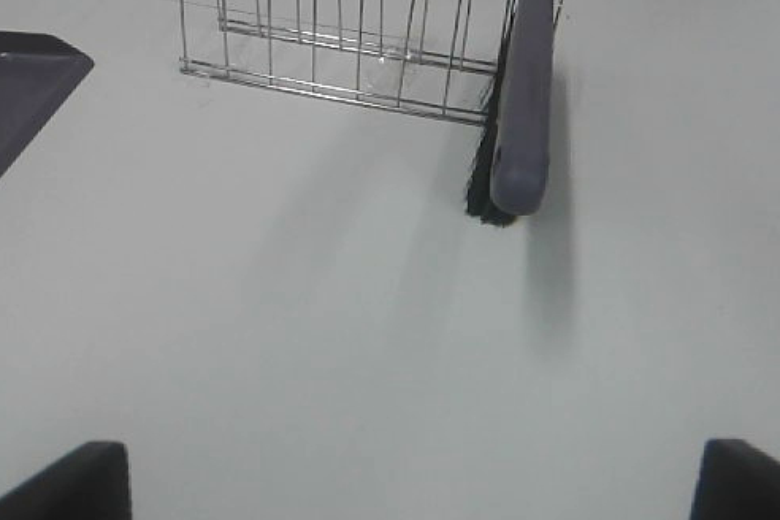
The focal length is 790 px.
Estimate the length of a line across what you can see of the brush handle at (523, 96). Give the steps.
Physical size: about 2.7 cm
Edges: (501, 94), (550, 99)
Apparent size = sqrt((550 - 501)^2 + (99 - 94)^2) = 49 px
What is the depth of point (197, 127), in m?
0.61
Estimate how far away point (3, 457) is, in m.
0.40
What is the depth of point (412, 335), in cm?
48.0
